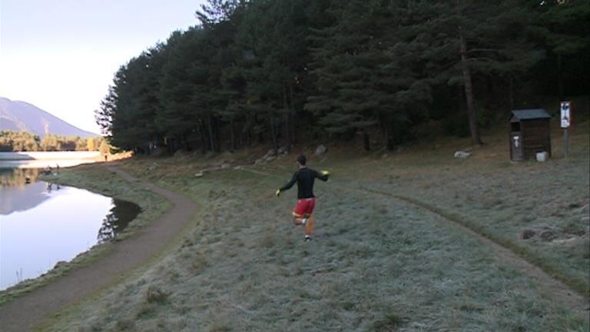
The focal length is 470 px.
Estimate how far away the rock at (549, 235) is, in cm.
778.9
